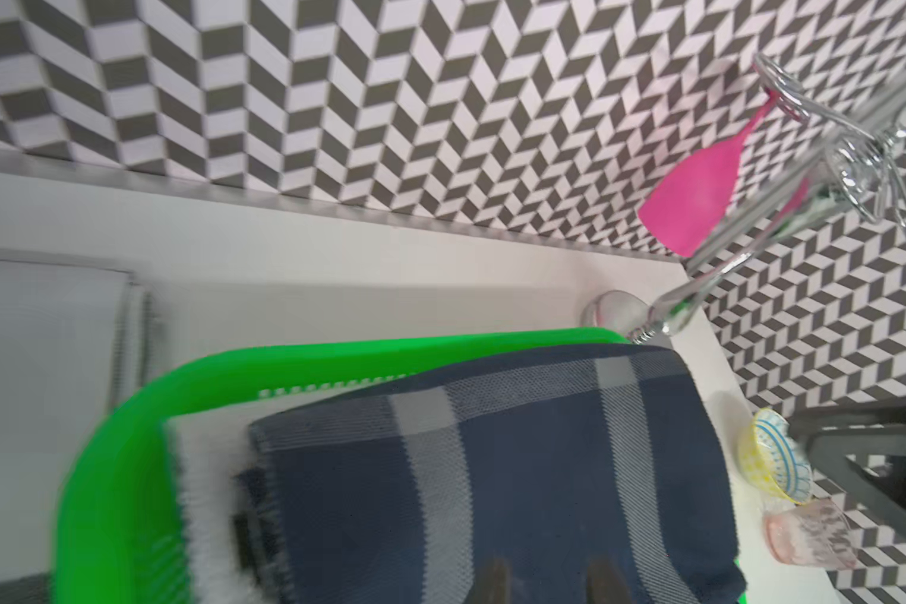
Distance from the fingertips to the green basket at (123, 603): 15.0 cm.
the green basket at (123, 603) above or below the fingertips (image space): Below.
